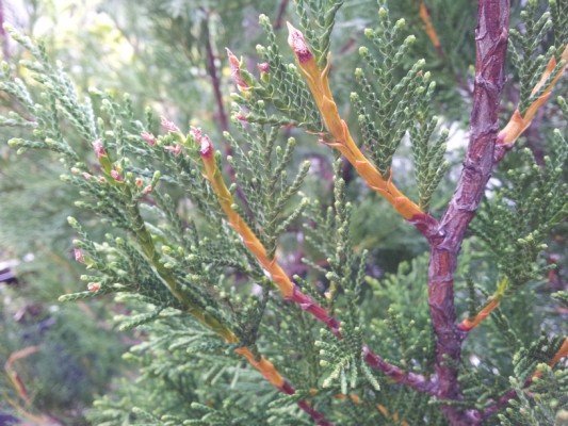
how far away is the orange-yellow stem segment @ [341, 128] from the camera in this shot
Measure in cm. about 20.1 cm
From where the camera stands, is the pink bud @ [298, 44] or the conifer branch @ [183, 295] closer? the pink bud
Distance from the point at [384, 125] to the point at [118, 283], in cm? about 8.3 cm
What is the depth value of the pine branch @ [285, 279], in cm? about 22.0 cm
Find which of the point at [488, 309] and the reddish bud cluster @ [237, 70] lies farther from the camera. the point at [488, 309]
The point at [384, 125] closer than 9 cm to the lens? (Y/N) N
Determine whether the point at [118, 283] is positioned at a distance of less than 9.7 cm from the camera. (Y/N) N
